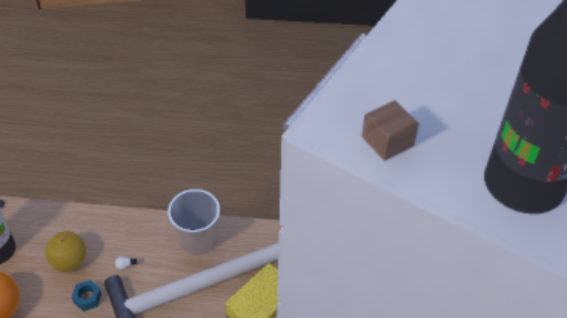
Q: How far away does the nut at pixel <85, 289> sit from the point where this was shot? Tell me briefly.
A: Its depth is about 46.2 in.
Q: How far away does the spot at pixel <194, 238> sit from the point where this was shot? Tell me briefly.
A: Its depth is about 46.3 in.
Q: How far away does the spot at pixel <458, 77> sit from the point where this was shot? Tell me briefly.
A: Its depth is about 26.5 in.
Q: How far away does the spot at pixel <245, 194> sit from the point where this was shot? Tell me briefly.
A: Its depth is about 89.2 in.
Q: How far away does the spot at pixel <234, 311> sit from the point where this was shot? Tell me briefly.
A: Its depth is about 44.3 in.
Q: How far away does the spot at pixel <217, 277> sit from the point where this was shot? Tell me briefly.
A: Its depth is about 46.5 in.
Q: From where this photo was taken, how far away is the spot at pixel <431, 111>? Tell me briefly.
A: Somewhere near 25.5 in.
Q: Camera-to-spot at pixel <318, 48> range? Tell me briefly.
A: 105.2 in, roughly.
